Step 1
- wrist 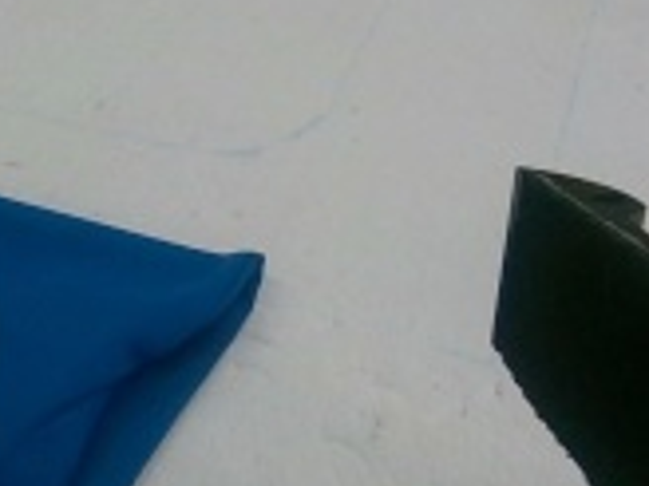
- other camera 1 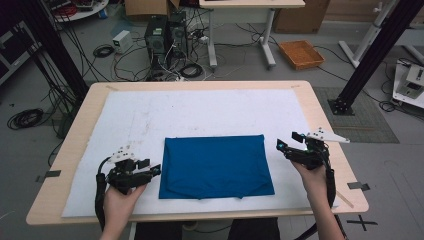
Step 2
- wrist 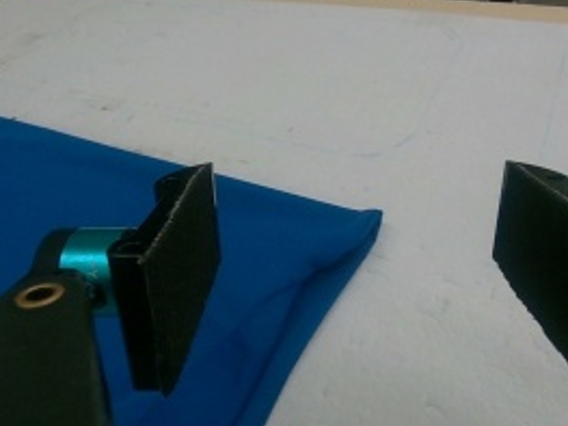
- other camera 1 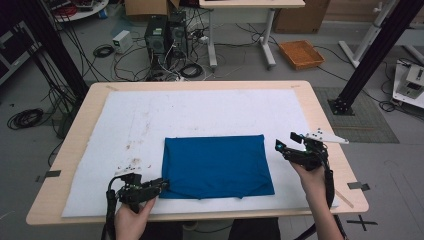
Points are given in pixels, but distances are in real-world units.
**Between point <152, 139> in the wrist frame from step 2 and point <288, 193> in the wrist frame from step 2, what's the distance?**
4.6in

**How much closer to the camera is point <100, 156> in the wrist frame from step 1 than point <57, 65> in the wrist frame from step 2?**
6.3in

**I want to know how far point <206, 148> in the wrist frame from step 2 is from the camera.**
11.9in

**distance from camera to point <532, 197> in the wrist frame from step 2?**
3.6in

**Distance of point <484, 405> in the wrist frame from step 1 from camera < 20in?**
Yep

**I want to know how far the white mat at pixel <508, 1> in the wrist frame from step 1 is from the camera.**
13.3in

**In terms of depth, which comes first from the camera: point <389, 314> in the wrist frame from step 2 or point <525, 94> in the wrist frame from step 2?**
Point <389, 314> in the wrist frame from step 2

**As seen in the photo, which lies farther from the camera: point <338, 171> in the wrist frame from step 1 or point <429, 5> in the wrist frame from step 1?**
Point <429, 5> in the wrist frame from step 1

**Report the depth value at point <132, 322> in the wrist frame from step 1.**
8.5in

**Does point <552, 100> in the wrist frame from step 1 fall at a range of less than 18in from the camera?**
Yep

